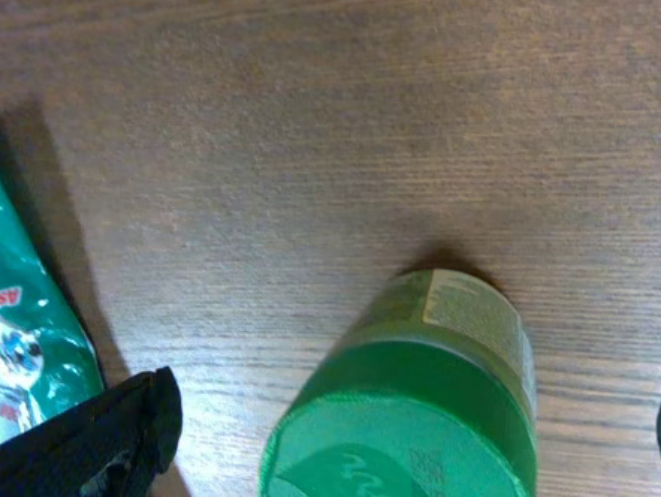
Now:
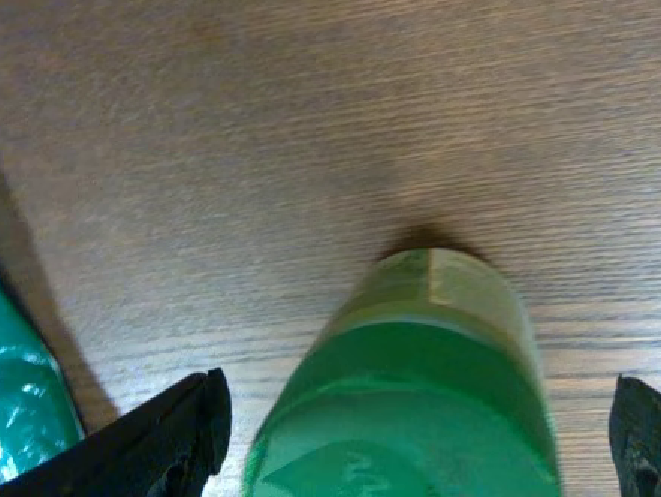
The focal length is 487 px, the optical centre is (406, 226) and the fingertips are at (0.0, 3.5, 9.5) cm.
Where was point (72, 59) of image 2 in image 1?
[132, 88]
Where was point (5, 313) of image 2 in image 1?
[54, 300]
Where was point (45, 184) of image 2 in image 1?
[98, 193]
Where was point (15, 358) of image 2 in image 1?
[60, 340]
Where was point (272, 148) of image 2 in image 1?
[296, 186]
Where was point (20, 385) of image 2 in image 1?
[62, 363]
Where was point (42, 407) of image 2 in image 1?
[78, 384]
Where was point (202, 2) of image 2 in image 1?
[248, 52]
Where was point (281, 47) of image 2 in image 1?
[312, 99]
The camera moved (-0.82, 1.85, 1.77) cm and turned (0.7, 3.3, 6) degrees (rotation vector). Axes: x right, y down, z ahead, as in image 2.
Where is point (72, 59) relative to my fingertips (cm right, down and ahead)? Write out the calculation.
In image 1: (132, 88)
Lens distortion: small
With the camera's turn undone = (132, 88) rotated by (-0.7, -3.3, -6) degrees = (81, 121)
Parallax in y = 121 - 59 = 62 px
Pixels from centre = 121 - 226 = -105 px
Depth = (focal length * move down - pixels from centre * move ahead) / parallax = (487 * 1.85 - (-105) * 1.77) / 62 = (900.95 - (-185.85)) / 62 = 1086.8 / 62 = 17.5 cm
Right of the camera = (x - centre x) * depth / focal length = (72 - 406) * 17.5 / 487 = -12.0 cm
Down from the camera = (y - centre y) * depth / focal length = (59 - 226) * 17.5 / 487 = -6.0 cm
From the fingertips = (right, down, depth) - fingertips = (-12.0, -6.0, 17.5) - (0.0, 3.5, 9.5) = (-12.0, -9.5, 8.0) cm
Between the fingers? no
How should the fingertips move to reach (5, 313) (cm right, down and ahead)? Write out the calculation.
In image 1: (54, 300)
Lens distortion: small
With the camera's turn undone = (54, 300) rotated by (-0.7, -3.3, -6) degrees = (19, 349)
Parallax in y = 349 - 313 = 36 px
Pixels from centre = 349 - 226 = 123 px
Depth = (focal length * move down - pixels from centre * move ahead) / parallax = (487 * 1.85 - 123 * 1.77) / 36 = (900.95 - 217.71) / 36 = 683.24 / 36 = 19.0 cm
Right of the camera ~ -15.9 cm
Down from the camera ~ 3.5 cm
From the fingertips = (right, down, depth) - fingertips = (-15.9, 3.5, 19.0) - (0.0, 3.5, 9.5) = (-15.9, 0.0, 9.5) cm
Between the fingers? no
